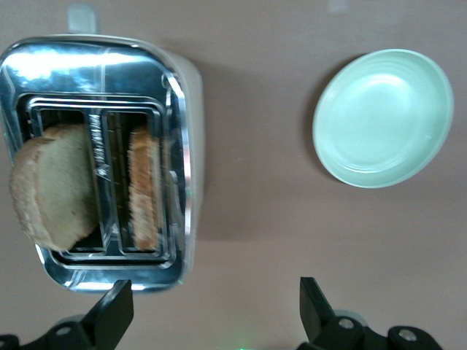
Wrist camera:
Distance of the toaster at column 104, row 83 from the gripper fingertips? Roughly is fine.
I estimate 7 in.
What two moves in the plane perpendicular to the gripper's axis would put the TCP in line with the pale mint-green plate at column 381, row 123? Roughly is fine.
Move 9 in right and 5 in up.
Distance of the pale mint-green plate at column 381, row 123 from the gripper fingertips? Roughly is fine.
I estimate 15 in.
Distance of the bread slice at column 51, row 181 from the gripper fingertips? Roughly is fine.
I estimate 6 in.
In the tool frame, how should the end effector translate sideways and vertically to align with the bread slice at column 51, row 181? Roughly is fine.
It's 5 in left and 2 in up in the gripper's frame.
